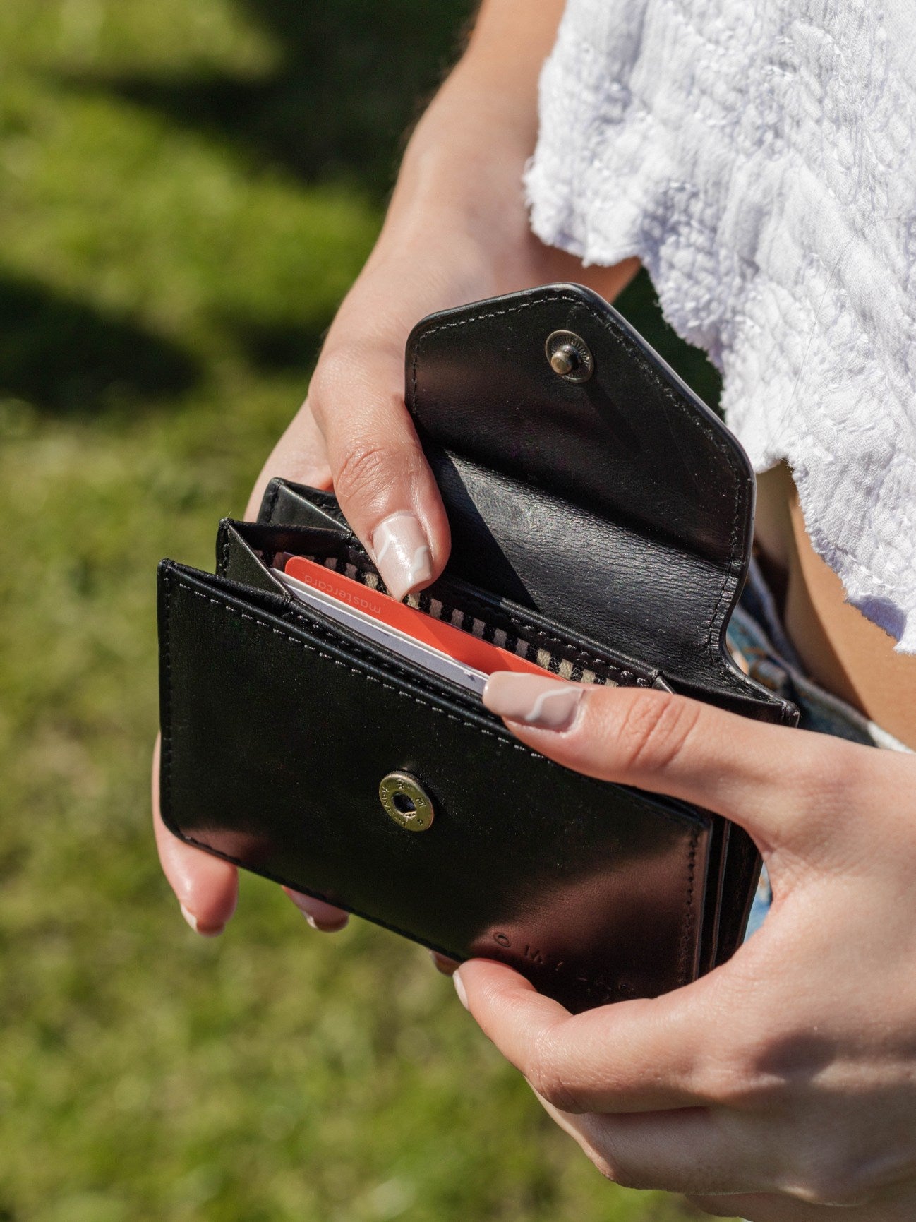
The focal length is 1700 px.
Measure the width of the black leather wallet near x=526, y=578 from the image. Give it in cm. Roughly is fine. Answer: 12 centimeters
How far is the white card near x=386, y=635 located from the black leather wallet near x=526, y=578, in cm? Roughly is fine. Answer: 3 centimeters
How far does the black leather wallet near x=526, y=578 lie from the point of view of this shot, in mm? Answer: 316 millimeters
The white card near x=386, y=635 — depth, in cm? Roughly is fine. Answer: 31 centimeters
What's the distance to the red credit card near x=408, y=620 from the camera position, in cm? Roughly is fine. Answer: 31 centimeters
